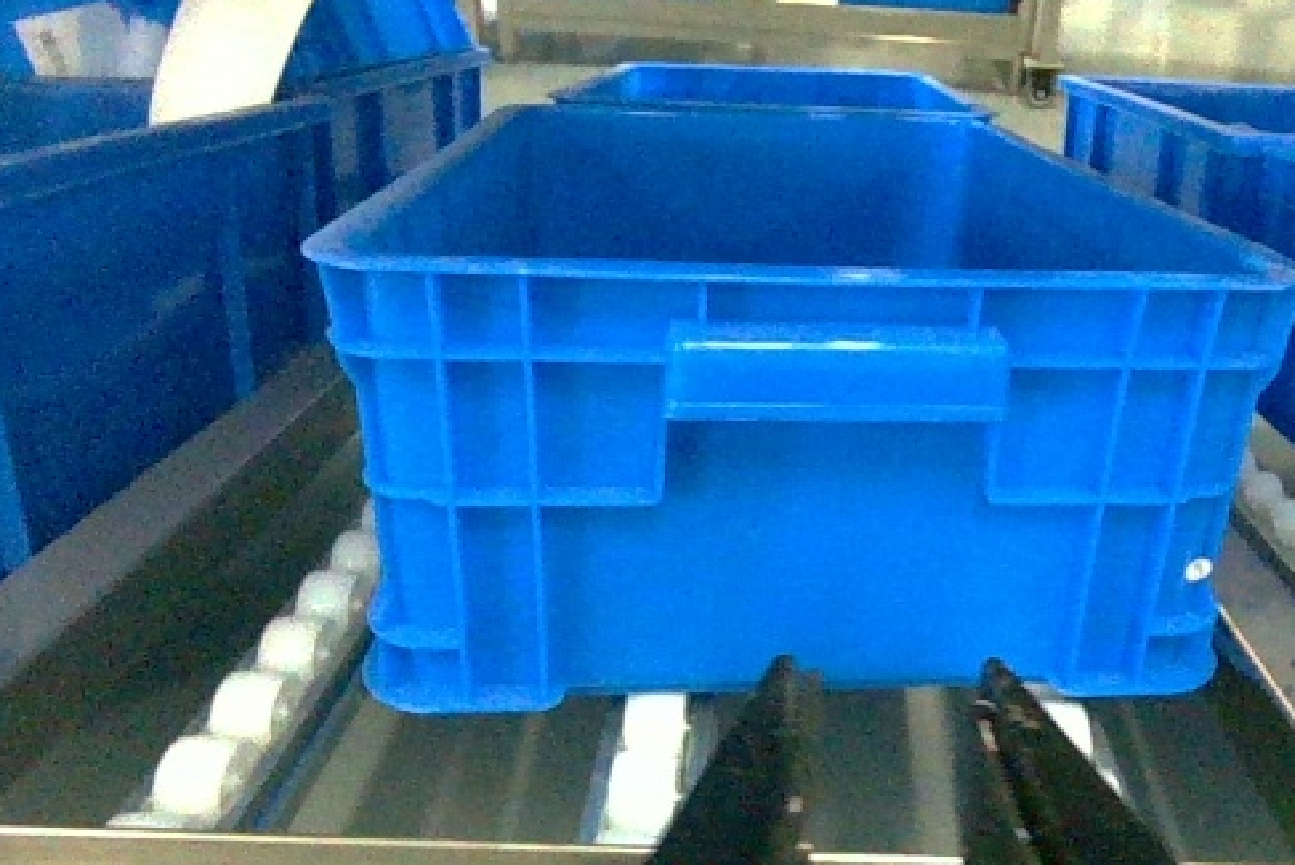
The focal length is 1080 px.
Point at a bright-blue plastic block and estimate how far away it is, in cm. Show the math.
Position in the image: (873, 397)
Edges: (359, 413), (1260, 389)
Apparent size = sqrt((1260 - 359)**2 + (413 - 389)**2) = 901 px
True size ~ 28.9 cm
Depth = focal length * true size / apparent size = 1080 * 28.9 / 901 = 34.6 cm
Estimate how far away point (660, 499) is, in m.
0.339
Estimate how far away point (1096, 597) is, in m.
0.378
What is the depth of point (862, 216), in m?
0.737
